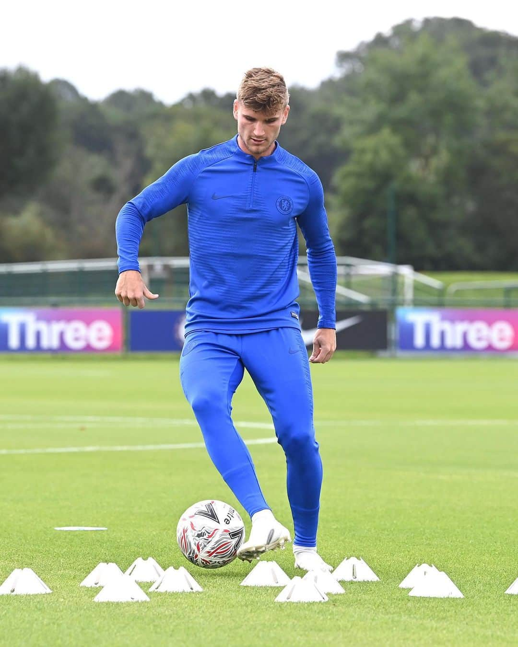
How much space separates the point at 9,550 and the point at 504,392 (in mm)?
31847

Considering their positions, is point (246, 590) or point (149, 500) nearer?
point (246, 590)

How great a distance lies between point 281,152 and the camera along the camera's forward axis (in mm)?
12594

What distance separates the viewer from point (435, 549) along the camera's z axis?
14047 mm

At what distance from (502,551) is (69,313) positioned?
186 ft

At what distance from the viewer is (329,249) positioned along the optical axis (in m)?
13.1

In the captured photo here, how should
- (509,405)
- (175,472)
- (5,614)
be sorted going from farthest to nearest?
(509,405), (175,472), (5,614)

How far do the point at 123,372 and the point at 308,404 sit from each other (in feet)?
154

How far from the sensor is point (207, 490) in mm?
19422

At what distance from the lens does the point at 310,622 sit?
32.2ft

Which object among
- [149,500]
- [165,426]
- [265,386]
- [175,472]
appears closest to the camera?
[265,386]

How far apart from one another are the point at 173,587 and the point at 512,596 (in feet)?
4.67

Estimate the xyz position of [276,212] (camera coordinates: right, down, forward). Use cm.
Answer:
(8, -52, 1228)

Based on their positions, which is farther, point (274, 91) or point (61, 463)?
point (61, 463)

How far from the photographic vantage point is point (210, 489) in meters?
19.4

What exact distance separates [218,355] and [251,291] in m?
0.34

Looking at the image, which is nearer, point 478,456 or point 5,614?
point 5,614

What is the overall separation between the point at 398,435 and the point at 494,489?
9503mm

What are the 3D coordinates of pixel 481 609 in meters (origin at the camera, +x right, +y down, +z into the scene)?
(0.89, 1.14, 10.47)

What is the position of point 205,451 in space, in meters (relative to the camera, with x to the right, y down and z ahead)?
(-0.53, 1.25, 25.64)

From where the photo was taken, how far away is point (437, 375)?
186 feet

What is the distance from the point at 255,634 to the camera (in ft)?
30.8

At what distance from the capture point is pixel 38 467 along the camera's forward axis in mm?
22875
